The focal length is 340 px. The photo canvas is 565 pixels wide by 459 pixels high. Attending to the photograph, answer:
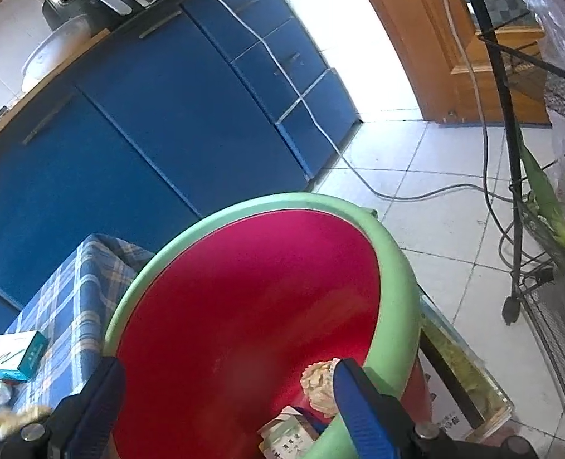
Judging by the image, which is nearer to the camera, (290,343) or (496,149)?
(290,343)

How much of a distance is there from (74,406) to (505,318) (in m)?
0.72

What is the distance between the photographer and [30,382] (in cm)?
23.4

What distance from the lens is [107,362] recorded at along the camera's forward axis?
9.4 cm

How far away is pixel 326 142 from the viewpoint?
1.21m

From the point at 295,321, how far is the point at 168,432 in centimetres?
17.2

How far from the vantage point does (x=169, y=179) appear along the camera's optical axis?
819 millimetres

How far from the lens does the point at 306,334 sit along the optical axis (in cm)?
36.5

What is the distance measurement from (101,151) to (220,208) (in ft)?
1.20

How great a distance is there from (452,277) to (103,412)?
30.24 inches

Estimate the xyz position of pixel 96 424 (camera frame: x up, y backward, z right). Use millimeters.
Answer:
(-53, -72, -50)

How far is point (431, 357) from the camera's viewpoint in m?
0.35

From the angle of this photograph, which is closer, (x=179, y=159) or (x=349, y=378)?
(x=349, y=378)

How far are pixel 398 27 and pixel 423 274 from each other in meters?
0.71

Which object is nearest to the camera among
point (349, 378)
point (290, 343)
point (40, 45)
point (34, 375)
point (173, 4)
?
point (349, 378)

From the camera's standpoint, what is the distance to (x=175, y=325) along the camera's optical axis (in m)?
0.30

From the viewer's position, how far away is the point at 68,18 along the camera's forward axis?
0.72 metres

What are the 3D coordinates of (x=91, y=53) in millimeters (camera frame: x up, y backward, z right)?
(428, -627, -416)

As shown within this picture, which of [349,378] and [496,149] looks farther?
[496,149]

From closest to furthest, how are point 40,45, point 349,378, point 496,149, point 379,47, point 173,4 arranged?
point 349,378 → point 40,45 → point 173,4 → point 496,149 → point 379,47

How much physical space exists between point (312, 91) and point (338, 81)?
0.16 meters

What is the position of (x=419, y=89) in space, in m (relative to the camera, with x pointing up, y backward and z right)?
(0.467, -1.007, 0.462)

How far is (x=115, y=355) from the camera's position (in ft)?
0.80
